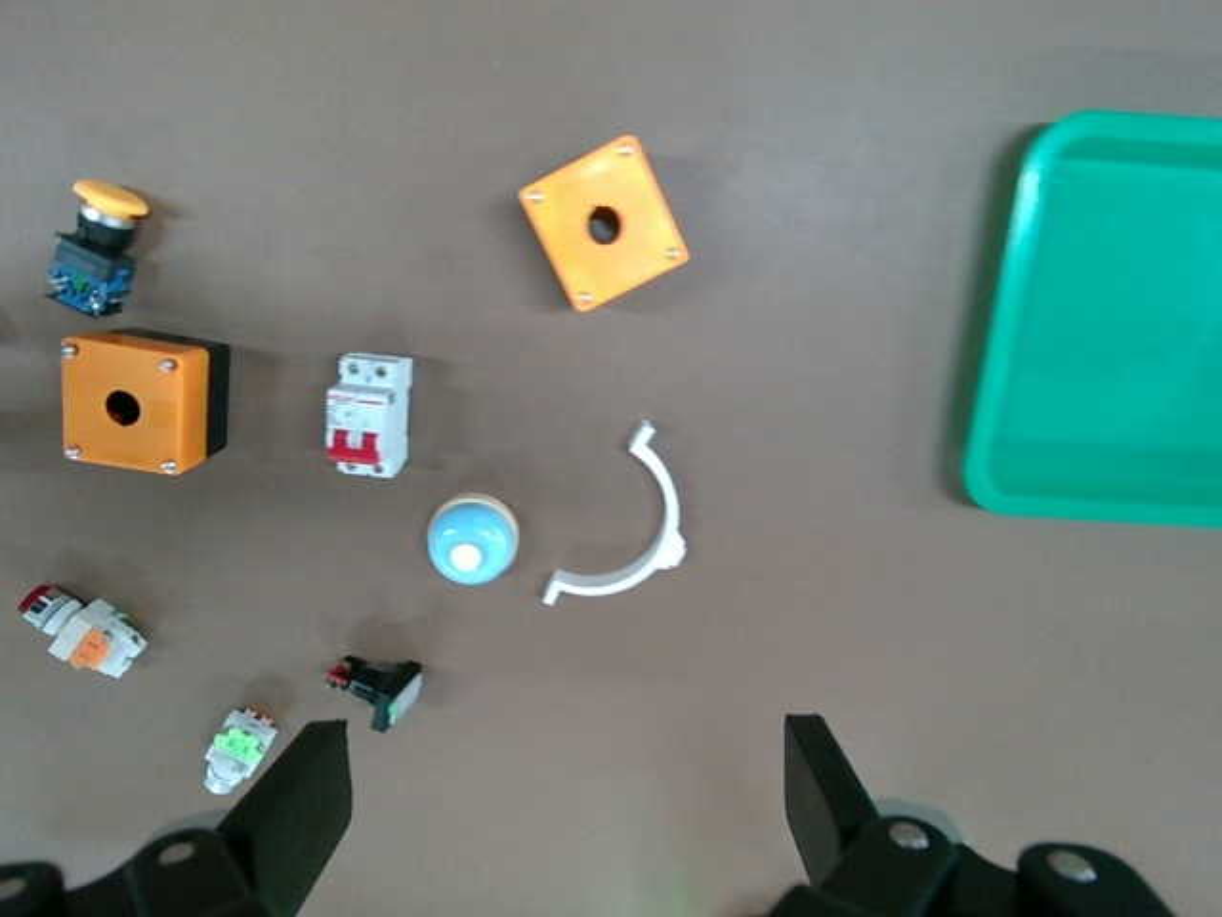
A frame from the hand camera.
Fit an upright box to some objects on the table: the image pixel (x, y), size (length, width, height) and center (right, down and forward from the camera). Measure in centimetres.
- white circuit breaker: [367, 411], [7.5, 4.4, 7.0], [-15.4, -3.1, 48.4] cm
- yellow push button switch: [134, 398], [8.2, 7.8, 6.6], [-29.6, -4.2, 48.1] cm
- blue round button: [472, 539], [6.0, 5.3, 4.0], [-9.6, 5.5, 52.5] cm
- white curved handle: [667, 551], [15.0, 7.5, 1.8], [1.8, 5.3, 53.7] cm

